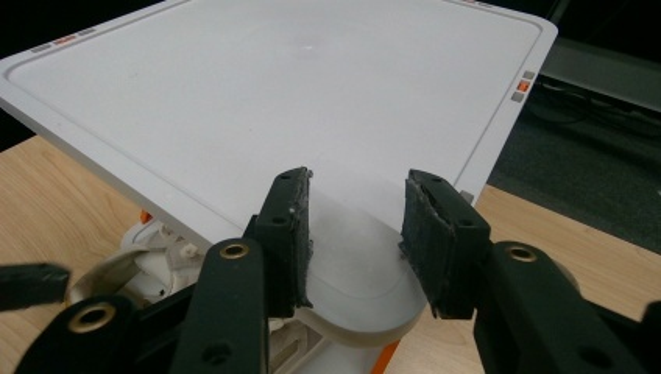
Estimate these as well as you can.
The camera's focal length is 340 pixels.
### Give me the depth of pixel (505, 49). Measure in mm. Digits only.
223

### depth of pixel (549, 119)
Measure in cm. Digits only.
156.9

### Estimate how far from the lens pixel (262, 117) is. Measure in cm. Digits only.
17.4

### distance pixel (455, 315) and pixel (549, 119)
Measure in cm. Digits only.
182.5

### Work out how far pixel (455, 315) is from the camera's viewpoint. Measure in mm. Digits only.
78

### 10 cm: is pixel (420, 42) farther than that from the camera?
Yes.

